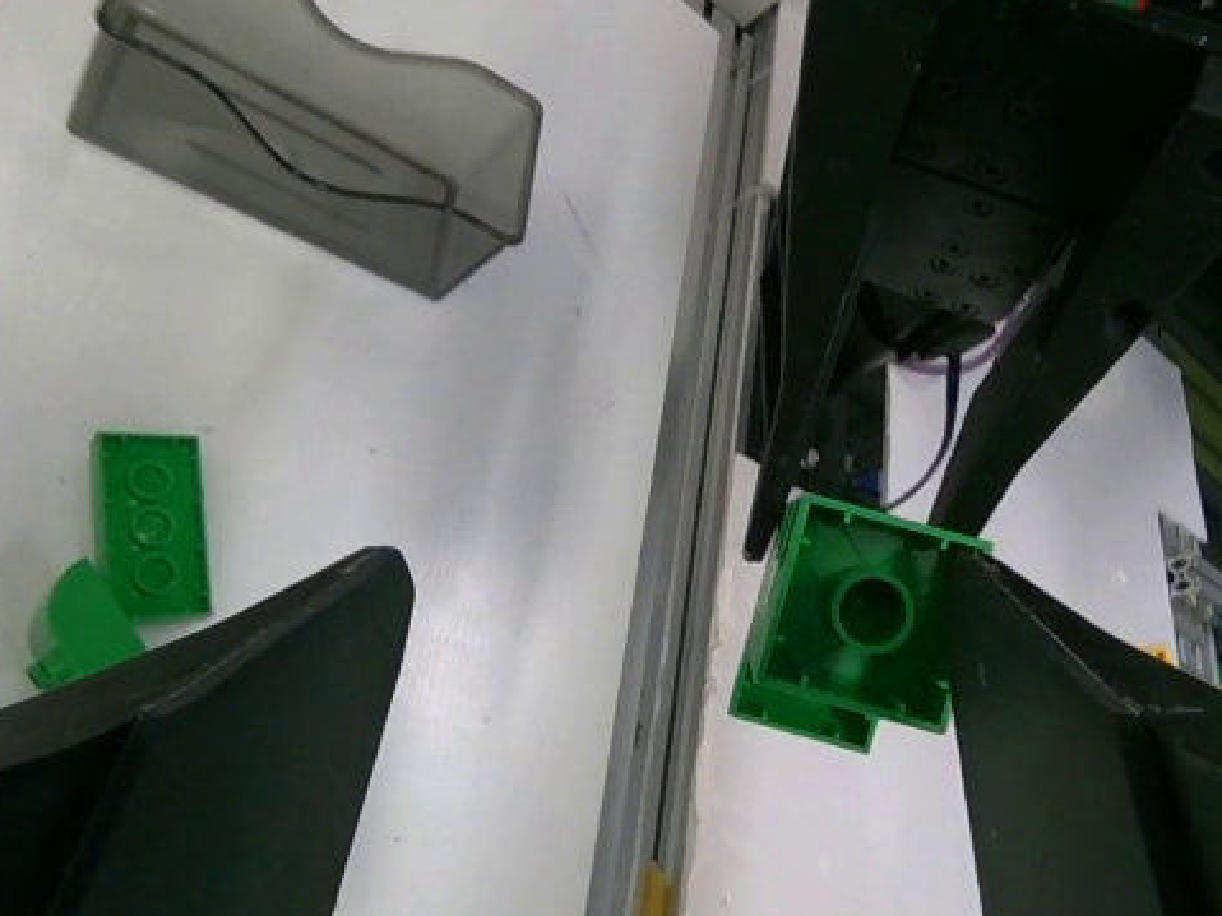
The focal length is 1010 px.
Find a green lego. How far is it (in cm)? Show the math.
Pixel: (149, 478)
Opposite edges: (144, 433), (158, 619)
Span in the image = √((158 − 144)² + (619 − 433)²) = 187 px
Real span ≈ 6.3 cm
Distance = focal length × real span ÷ span in the image = 1010 × 6.3 ÷ 187 = 34.0 cm
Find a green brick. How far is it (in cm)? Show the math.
Pixel: (853, 626)
Opposite edges: (840, 710), (882, 515)
Span in the image = √((882 − 840)² + (710 − 515)²) = 199 px
Real span ≈ 3.4 cm
Distance = focal length × real span ÷ span in the image = 1010 × 3.4 ÷ 199 = 17.3 cm
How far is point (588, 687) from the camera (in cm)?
43.4
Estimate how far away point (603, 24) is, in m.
0.60
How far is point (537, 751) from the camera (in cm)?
40.6
